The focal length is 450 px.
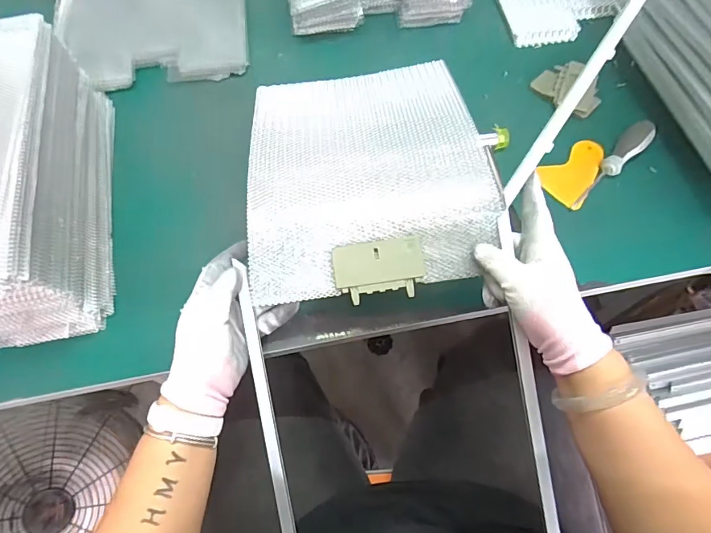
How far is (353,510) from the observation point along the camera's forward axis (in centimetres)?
53.0

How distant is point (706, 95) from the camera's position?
49.9 cm

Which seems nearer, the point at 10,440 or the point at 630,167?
the point at 630,167

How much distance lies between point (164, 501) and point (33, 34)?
1.636 ft

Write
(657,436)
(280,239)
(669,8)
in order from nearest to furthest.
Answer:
(657,436) → (280,239) → (669,8)

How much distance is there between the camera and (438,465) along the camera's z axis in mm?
606

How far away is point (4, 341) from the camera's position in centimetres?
43.8

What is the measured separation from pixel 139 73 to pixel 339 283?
0.469 m

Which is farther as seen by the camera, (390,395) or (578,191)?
(390,395)

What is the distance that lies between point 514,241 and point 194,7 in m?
0.580

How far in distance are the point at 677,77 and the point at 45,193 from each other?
0.685 m

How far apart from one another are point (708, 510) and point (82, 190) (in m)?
0.650

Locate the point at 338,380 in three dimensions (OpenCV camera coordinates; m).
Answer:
(-0.045, 0.292, 1.155)

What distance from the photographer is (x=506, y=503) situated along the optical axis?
0.516 meters

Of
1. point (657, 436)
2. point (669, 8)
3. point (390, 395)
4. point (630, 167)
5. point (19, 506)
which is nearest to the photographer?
point (657, 436)

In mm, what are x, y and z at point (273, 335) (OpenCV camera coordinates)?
(-88, 74, 479)

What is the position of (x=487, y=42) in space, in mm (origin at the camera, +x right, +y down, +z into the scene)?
(190, -324, 663)

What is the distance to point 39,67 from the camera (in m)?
0.458

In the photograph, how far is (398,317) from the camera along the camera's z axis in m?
0.508

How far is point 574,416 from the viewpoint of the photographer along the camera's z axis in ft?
1.311

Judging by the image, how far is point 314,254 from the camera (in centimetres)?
44.0

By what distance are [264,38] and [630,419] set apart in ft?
2.133

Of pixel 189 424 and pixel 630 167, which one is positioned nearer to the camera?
pixel 189 424
